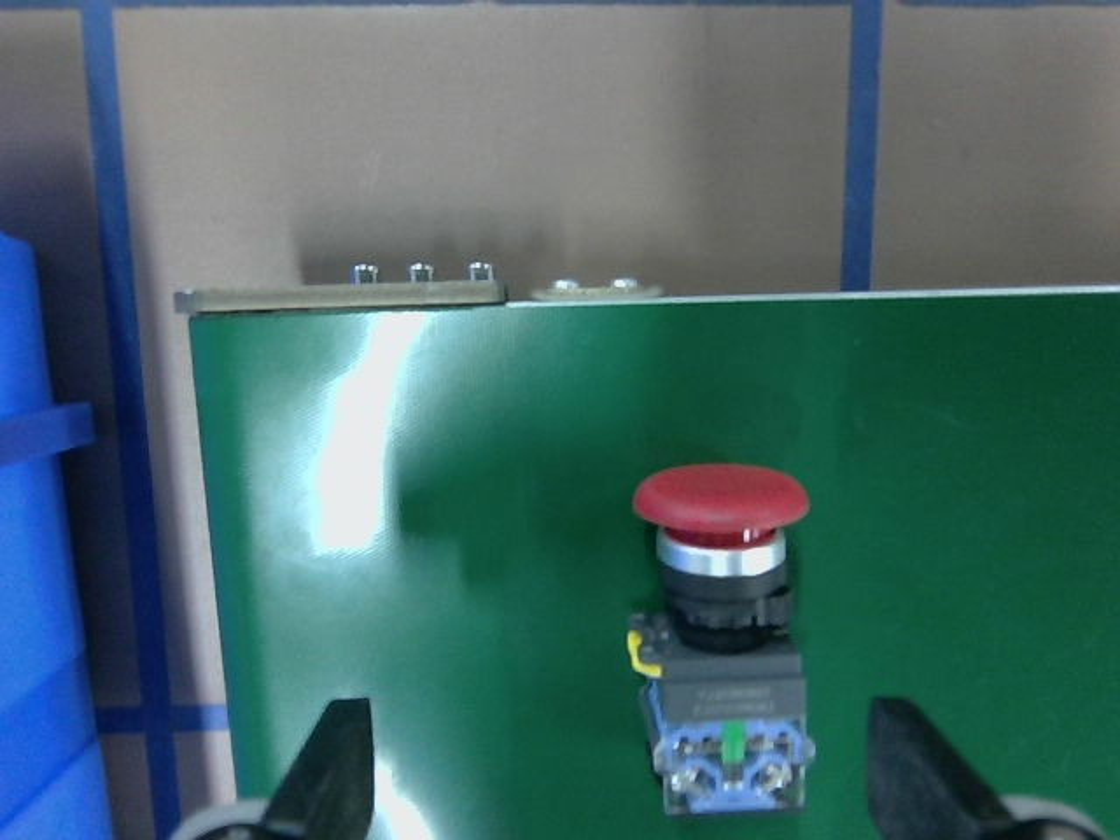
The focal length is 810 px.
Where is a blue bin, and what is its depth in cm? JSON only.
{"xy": [53, 777], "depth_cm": 25.5}
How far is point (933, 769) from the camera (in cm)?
11.9
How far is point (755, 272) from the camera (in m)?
0.267
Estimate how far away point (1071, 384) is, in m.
0.208
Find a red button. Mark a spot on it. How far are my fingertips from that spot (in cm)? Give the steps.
Where the fingertips would meet: pixel (627, 714), depth ~ 16.0 cm
Red button: pixel (728, 506), depth ~ 18.9 cm
Ahead = object depth - fingertip depth = 18.9 - 16.0 = 2.9 cm
Right of the fingertips ~ 2.6 cm
Down from the fingertips ~ -3.8 cm
Total distance = sqrt(ahead**2 + right**2 + down**2) = sqrt(2.9**2 + 2.6**2 + (-3.8)**2) = 5.4 cm
